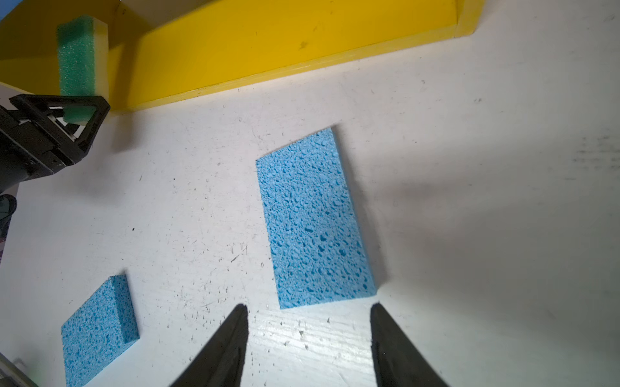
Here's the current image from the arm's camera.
<question>If this photo were flipped left-to-right, would the blue sponge @ (321, 270) appear to the left or right of the green sponge @ (82, 34)?</question>
<answer>Left.</answer>
<question>After the wrist spins the camera 180 degrees about its viewing axis, where does the green sponge @ (82, 34) appear, left or right?</question>
<answer>Right.</answer>
<question>If they were exactly equal in size, which would fill less of the frame: the blue sponge @ (321, 270) or the green sponge @ (82, 34)?</question>
<answer>The green sponge.</answer>
<question>Reading the photo as a north-up map, which of the blue sponge @ (321, 270) or the green sponge @ (82, 34) would you reach first when walking in from its northern edge?</question>
<answer>The green sponge.</answer>
